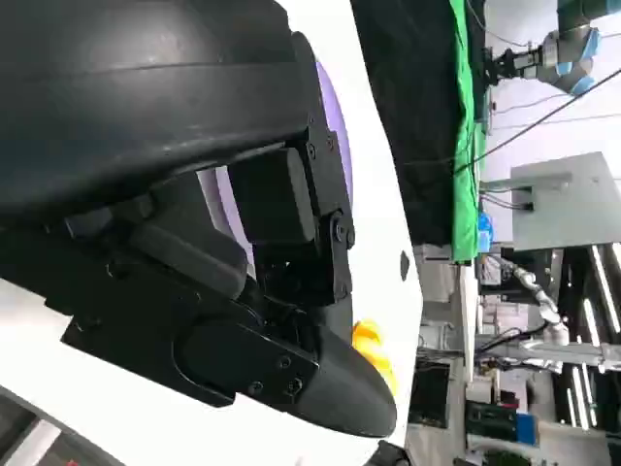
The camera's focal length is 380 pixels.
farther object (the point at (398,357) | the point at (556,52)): The point at (556,52)
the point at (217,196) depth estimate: 0.220 m
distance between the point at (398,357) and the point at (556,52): 0.950 m
